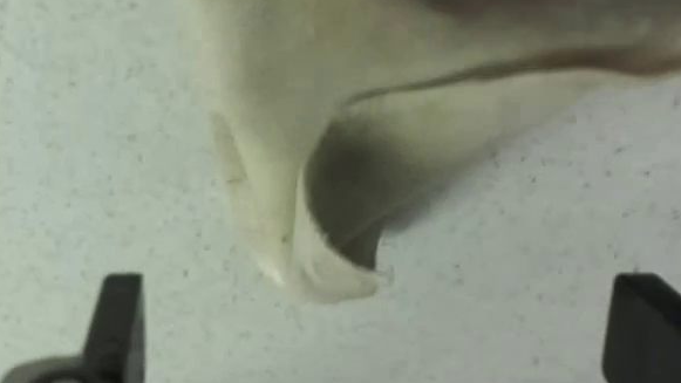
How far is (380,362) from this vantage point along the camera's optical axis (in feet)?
1.114

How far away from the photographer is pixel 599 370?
1.113 ft

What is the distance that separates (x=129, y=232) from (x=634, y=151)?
16.2 centimetres

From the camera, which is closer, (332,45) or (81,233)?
(332,45)

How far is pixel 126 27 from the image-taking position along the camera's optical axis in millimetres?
237

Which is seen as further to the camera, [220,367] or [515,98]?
[220,367]

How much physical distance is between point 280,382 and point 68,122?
147 millimetres

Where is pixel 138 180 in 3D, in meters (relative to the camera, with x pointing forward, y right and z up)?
(0.276, -0.066, 0.003)

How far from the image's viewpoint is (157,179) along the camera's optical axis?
0.275 metres

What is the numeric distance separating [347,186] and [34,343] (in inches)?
6.73

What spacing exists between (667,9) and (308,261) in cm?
10.8

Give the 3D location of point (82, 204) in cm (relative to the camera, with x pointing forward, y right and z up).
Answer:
(28.4, -8.8, -0.4)

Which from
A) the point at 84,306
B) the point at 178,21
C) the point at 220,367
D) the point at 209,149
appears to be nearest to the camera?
the point at 178,21

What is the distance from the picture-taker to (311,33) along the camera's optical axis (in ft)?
0.685

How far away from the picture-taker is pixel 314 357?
1.111ft

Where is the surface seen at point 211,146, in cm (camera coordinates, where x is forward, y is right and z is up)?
(26.6, -4.0, 1.4)

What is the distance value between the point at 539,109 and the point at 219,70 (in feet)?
0.270

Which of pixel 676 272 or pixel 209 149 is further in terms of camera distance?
pixel 676 272

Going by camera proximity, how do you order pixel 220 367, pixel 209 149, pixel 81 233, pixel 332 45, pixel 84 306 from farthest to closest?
1. pixel 220 367
2. pixel 84 306
3. pixel 81 233
4. pixel 209 149
5. pixel 332 45

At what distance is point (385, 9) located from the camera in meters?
0.205

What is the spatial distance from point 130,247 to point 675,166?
0.175 m

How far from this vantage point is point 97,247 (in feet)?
0.978

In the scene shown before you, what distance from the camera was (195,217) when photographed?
0.941 feet
